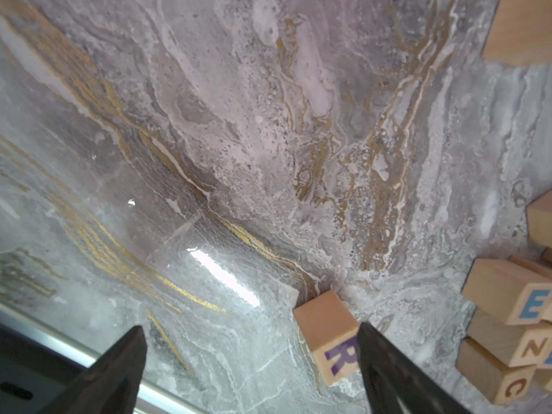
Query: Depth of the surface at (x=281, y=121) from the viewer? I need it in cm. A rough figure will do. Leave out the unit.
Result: 11
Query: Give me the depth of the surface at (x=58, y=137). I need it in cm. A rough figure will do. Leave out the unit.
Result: 9
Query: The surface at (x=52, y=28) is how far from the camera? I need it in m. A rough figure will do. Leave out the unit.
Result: 0.08
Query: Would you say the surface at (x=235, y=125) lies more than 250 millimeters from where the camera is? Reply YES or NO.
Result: NO.
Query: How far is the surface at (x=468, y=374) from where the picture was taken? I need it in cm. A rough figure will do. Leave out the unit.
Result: 21
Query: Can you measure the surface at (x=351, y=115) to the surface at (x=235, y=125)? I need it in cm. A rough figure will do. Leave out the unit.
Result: 6
